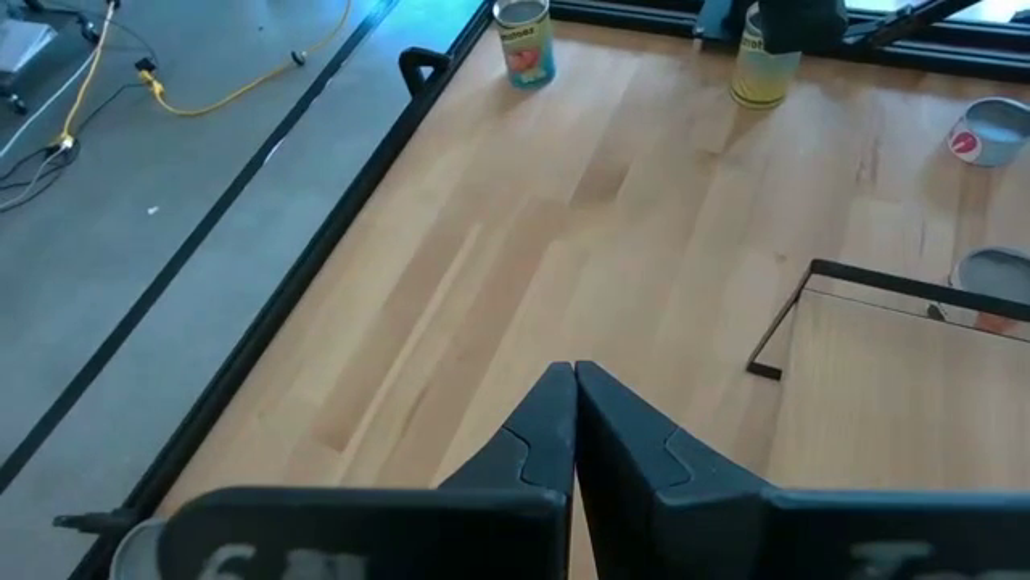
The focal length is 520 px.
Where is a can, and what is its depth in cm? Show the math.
Pixel: (535, 42)
Edges: (503, 46), (551, 39)
Size in the image = sqrt((551 - 503)^2 + (46 - 39)^2) = 49 px
Actual size: about 6.1 cm
Depth = focal length * actual size / size in the image = 520 * 6.1 / 49 = 64.7 cm
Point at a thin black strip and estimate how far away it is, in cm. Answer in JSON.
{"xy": [148, 300], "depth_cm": 174.3}
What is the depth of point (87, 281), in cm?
183.7
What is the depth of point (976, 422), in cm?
29.4
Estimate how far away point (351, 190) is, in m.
0.64
